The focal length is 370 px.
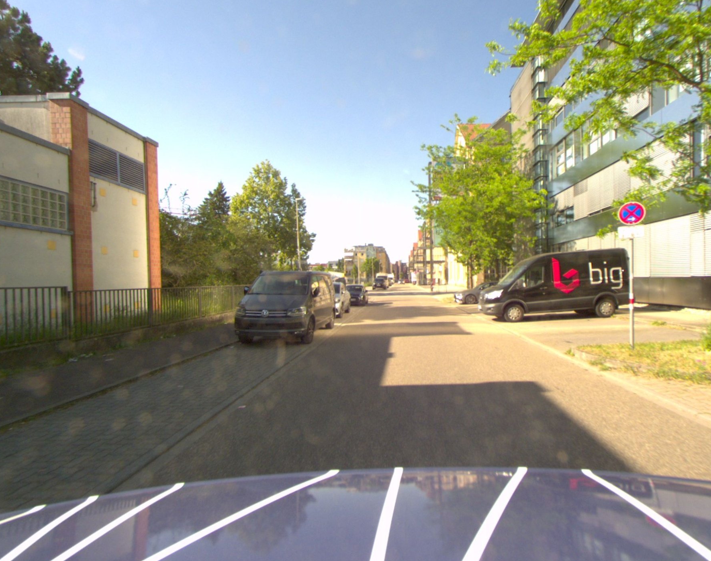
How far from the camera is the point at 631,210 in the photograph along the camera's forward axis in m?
6.08

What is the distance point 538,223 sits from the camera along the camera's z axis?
82.3 ft

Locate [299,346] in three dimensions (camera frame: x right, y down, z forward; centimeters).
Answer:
(-139, 179, 1007)

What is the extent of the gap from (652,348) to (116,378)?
10.3m

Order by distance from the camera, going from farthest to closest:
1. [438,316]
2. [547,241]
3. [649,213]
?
[547,241], [438,316], [649,213]

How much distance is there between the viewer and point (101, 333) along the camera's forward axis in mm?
9101

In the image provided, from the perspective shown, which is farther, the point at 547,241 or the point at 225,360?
the point at 547,241

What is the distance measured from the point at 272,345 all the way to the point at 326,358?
268cm

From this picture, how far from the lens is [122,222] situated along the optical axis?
1197cm

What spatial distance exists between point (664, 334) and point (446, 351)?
242 inches

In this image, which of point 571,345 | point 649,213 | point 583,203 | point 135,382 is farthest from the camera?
point 583,203

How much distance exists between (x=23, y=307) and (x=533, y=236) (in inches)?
1028

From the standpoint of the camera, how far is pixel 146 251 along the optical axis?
12854 millimetres

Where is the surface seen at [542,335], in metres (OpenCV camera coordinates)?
(5.49, 1.61, 9.99)

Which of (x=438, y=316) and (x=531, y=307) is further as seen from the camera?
(x=438, y=316)

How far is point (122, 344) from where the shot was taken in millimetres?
9493

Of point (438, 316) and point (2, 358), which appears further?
point (438, 316)

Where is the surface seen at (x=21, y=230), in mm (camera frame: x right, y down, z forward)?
(-7215, -1099, 9075)

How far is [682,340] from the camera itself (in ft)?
26.5

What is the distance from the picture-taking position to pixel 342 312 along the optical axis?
54.4 ft

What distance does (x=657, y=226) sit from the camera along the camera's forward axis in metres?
13.3

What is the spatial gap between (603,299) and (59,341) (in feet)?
50.7

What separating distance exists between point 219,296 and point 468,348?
980cm
